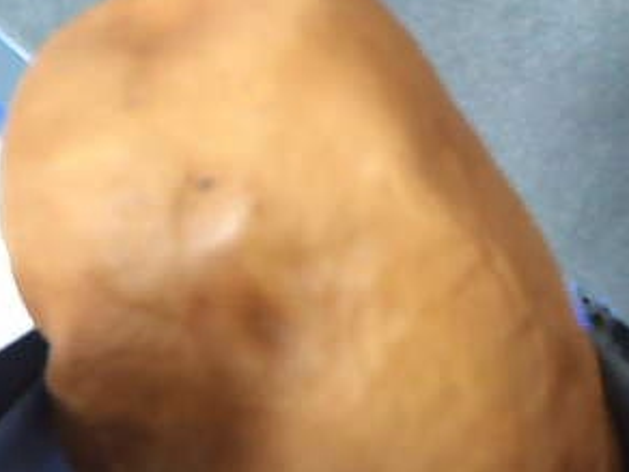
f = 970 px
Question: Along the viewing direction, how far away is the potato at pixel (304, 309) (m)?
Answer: About 0.086 m.

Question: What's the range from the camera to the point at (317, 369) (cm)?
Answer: Roughly 8.5 cm.

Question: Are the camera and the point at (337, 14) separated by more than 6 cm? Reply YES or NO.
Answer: YES.

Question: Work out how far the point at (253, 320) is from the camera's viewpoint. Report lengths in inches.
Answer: Its depth is about 3.4 in.

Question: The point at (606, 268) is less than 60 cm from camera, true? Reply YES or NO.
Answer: YES.

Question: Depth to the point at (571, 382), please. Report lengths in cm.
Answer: Roughly 9.6 cm.

